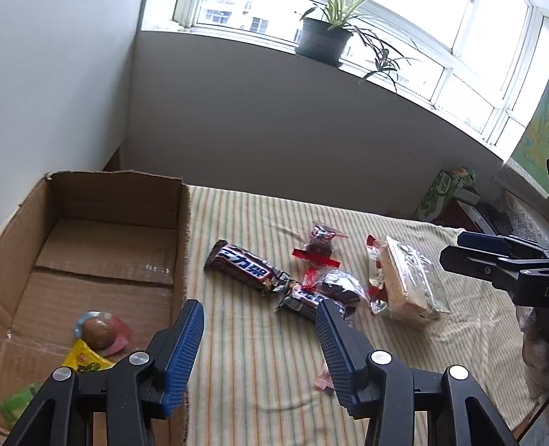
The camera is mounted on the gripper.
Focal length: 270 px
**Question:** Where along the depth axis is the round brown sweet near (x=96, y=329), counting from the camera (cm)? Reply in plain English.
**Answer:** The camera is separated from the round brown sweet near (x=96, y=329) by 17 centimetres.

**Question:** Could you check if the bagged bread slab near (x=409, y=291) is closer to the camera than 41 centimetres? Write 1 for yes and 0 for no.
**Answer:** 1

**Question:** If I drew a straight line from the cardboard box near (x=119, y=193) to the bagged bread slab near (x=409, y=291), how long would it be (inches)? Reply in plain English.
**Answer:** The actual distance between the cardboard box near (x=119, y=193) and the bagged bread slab near (x=409, y=291) is close to 13 inches.

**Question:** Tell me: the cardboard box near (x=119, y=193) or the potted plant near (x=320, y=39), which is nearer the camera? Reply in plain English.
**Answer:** The cardboard box near (x=119, y=193) and the potted plant near (x=320, y=39) differ in depth, and the closer of them is the cardboard box.

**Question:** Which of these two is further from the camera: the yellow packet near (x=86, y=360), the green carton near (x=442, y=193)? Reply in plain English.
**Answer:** Of the yellow packet near (x=86, y=360) and the green carton near (x=442, y=193), the camera is farther from the green carton.

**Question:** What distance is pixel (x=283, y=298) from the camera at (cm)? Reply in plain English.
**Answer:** Pixel (x=283, y=298) has a depth from the camera of 26 centimetres.

